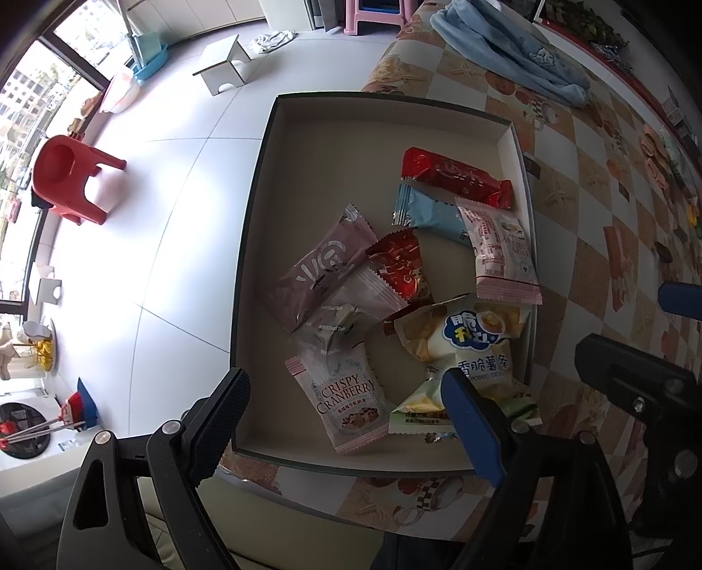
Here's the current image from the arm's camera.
1. I'd like the distance from the camera to the spot at (418,436). Roughly is fine. Write numbers in words.
One hundred eighty-two millimetres
2. What is the distance between the camera and the spot at (411,72)? Roughly is fine. Write numbers in words.
Two hundred eleven millimetres
3. What is the direct line distance between the spot at (498,378) and the spot at (418,436)? Roughly is fine. Write numbers in words.
Seventy-nine millimetres
4. How far away from the viewer does the spot at (386,141) sit? Roughly is fine. Write numbers in words.
Two hundred two millimetres
5. How far into the scene is the spot at (498,378), counting from the camera? Roughly is fine. Write numbers in words.
One hundred forty-one millimetres
6. Who is nearer to the camera, the spot at (349,453) or the spot at (319,77)?
The spot at (349,453)
